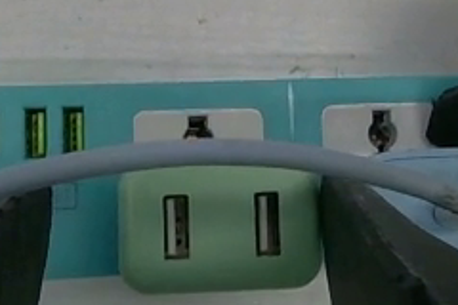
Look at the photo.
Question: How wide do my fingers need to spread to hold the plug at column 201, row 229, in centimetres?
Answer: About 2.3 cm.

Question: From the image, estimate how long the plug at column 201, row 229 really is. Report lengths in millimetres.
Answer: Around 38 mm, longest side.

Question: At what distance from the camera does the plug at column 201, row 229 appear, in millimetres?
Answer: Roughly 142 mm.

